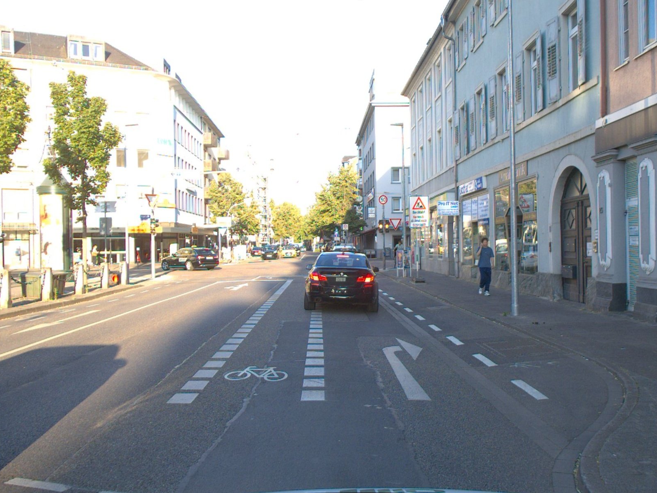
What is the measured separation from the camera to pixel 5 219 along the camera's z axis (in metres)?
55.3

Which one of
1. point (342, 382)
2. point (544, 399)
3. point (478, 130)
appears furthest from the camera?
point (478, 130)

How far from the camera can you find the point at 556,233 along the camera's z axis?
17.5 meters

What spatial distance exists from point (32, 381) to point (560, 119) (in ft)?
44.5

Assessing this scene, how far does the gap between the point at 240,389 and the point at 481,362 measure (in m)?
3.50

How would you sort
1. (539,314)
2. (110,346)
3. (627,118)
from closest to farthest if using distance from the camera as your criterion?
1. (110,346)
2. (627,118)
3. (539,314)

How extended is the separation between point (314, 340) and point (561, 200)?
30.0ft

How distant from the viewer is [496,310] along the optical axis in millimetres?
15505

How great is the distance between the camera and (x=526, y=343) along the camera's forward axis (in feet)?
33.8

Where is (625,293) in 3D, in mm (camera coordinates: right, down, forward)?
(6181, 933, 13525)

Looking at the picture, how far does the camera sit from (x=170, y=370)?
28.6ft

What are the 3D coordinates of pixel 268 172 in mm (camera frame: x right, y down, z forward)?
(-3553, -4188, 39461)

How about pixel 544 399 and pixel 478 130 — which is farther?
pixel 478 130

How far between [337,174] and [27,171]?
3245 cm

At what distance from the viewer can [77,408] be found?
677cm

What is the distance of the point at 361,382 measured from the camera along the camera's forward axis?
25.6 ft

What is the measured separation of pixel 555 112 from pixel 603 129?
10.6 feet

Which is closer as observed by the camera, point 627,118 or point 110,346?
point 110,346

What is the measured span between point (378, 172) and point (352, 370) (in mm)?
64277

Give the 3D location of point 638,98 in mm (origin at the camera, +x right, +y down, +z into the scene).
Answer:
(6021, -2743, 12627)

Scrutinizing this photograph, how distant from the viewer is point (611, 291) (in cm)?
1367

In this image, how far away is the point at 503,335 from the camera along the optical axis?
11.4 meters

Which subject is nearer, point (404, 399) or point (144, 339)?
point (404, 399)
